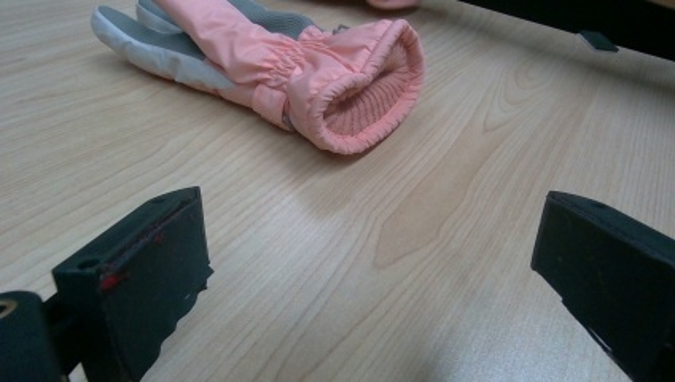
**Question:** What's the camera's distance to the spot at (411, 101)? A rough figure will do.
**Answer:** 21 centimeters, roughly.

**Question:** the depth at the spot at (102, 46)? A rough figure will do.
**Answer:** The camera is 26 centimeters from the spot at (102, 46).

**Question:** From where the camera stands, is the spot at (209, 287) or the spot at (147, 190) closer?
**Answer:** The spot at (209, 287) is nearer the lens.

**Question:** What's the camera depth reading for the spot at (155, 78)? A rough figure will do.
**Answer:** About 23 centimeters from the camera.

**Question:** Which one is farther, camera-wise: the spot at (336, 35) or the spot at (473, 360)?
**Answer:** The spot at (336, 35), by depth.

